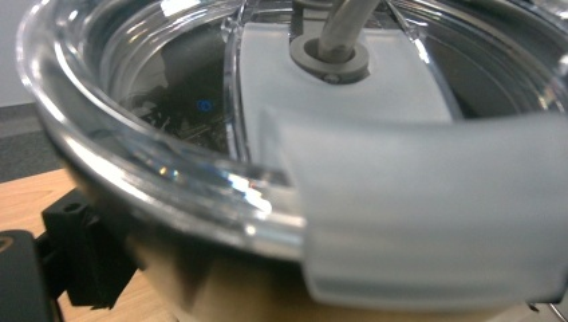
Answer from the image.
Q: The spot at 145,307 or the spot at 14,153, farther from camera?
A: spot at 14,153
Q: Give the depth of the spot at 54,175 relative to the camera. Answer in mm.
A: 381
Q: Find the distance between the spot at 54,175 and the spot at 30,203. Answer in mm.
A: 49
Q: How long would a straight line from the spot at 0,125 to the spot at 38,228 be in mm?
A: 1582
